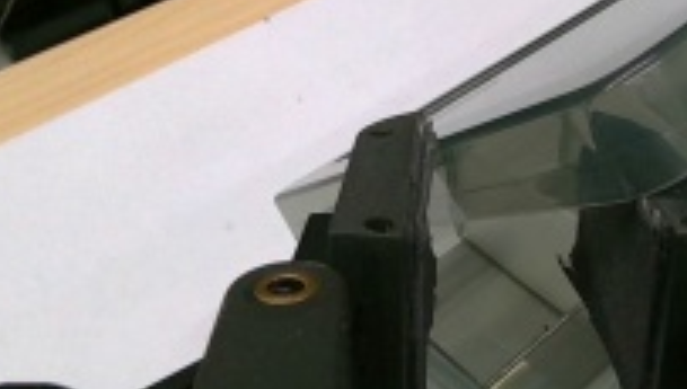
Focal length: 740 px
(1) Is the surface at (387,306) farther from the camera than the surface at (197,339), or is it the other way around? Answer in JSON.
Solution: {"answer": "surface at (197,339)"}
(2) So how much further back is the surface at (228,160) than the surface at (194,316), then? (Unit: millimetres) Answer in JSON.
Solution: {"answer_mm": 50}
(3) What's the camera's distance to the surface at (79,353)? (Unit: millimetres) Answer in JSON.
Solution: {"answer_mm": 225}
